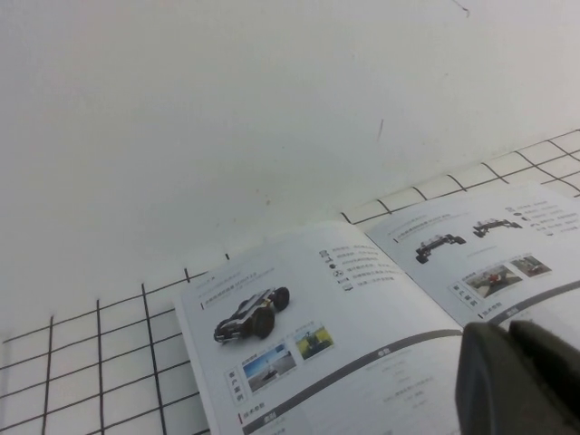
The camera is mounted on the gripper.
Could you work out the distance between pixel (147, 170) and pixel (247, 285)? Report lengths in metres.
0.169 m
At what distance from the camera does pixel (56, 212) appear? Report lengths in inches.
23.0 in
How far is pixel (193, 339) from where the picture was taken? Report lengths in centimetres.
52.6 cm
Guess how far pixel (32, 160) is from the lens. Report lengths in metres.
0.547 m
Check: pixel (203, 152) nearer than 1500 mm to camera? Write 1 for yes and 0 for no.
1
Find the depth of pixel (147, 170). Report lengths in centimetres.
59.1 cm
